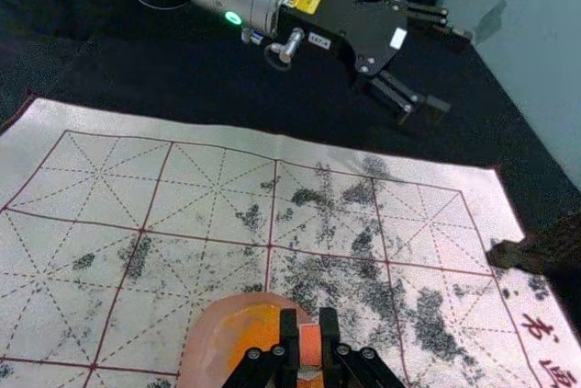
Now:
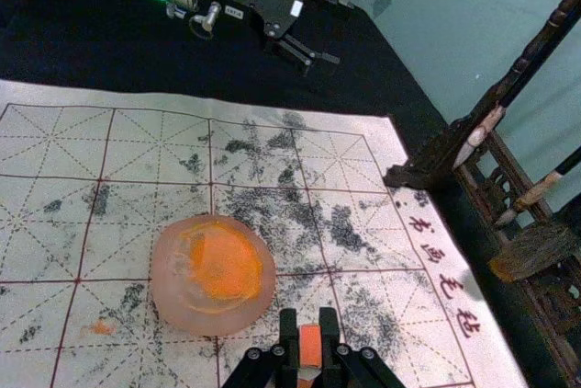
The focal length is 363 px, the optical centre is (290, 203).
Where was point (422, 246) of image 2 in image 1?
[542, 363]
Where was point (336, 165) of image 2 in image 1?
[425, 232]
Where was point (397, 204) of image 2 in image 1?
[505, 293]
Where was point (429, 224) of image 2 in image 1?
[550, 328]
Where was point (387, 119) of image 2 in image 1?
[492, 171]
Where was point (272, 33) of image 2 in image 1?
[364, 69]
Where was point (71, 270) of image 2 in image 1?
[88, 351]
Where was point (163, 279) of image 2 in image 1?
[195, 378]
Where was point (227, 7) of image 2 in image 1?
[311, 35]
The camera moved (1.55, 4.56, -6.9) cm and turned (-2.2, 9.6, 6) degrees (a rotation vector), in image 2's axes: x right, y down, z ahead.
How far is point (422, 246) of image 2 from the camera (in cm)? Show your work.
In image 1: (542, 363)
Lens distortion: small
With the camera's turn undone = (542, 363) rotated by (2.2, -9.6, -6) degrees = (470, 311)
Shift in y = 311 − 246 = 65 px
Pixels from centre = 311 − 203 = 108 px
Depth = (focal length × move down − pixels from centre × move ahead) / shift = (363 × 4.56 − 108 × (-6.9)) / 65 = (1655.28 − (-745.2)) / 65 = 2400.48 / 65 = 36.9 cm
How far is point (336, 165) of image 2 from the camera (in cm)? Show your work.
In image 1: (425, 232)
Lens distortion: small
With the camera's turn undone = (425, 232) rotated by (2.2, -9.6, -6) degrees = (361, 206)
Shift in y = 206 − 165 = 41 px
Pixels from centre = 206 − 203 = 3 px
Depth = (focal length × move down − pixels from centre × move ahead) / shift = (363 × 4.56 − 3 × (-6.9)) / 41 = (1655.28 − (-20.7)) / 41 = 1675.98 / 41 = 40.9 cm
